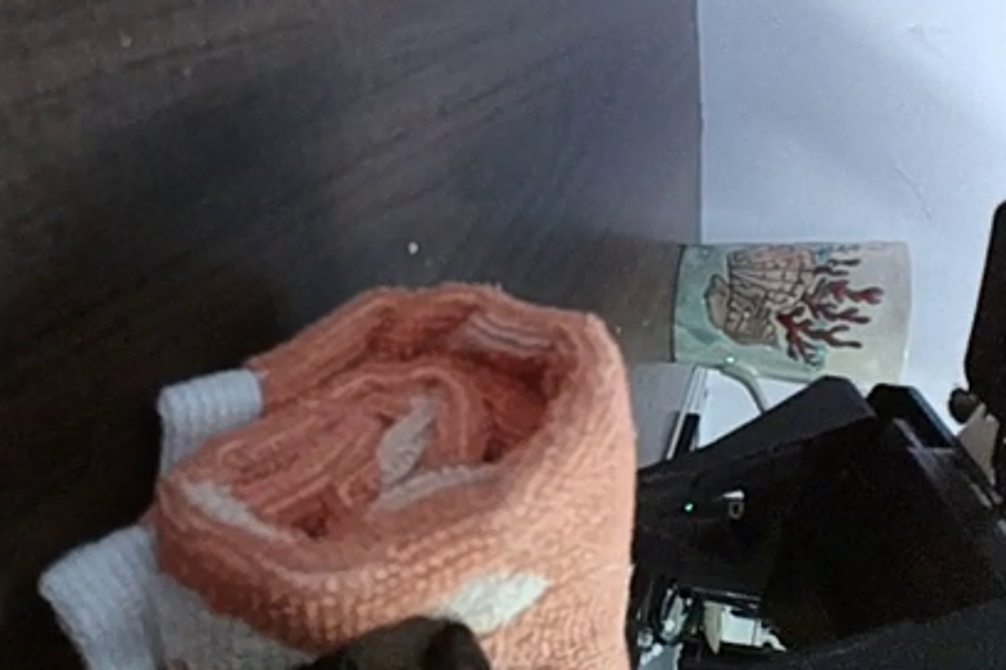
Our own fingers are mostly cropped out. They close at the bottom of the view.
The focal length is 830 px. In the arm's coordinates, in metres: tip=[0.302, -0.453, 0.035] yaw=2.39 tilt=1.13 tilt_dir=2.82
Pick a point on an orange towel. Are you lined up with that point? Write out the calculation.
Orange towel: at (436, 466)
Spot straight below the gripper: (390, 662)
Gap right in the picture ≈ -0.001 m
Gap up in the picture ≈ 0.028 m
Picture right, in the arm's axes = (cos(yaw), sin(yaw)) = (cos(2.39), sin(2.39)) = (-0.731, 0.683)
Picture up, in the arm's axes = (-sin(yaw), cos(yaw)) = (-0.683, -0.731)
Move = gap right × picture right + gap up × picture up = -0.001 × (-0.731, 0.683) + 0.028 × (-0.683, -0.731) = (-0.018, -0.021) m
New position = tip + move = (0.302, -0.453) + (-0.018, -0.021) = (0.284, -0.474) m
Length of the move = √((-0.018)² + (-0.021)²) = 0.028 m
Lined up (within 0.02 m)? 0.028 ≥ 0.02, so no
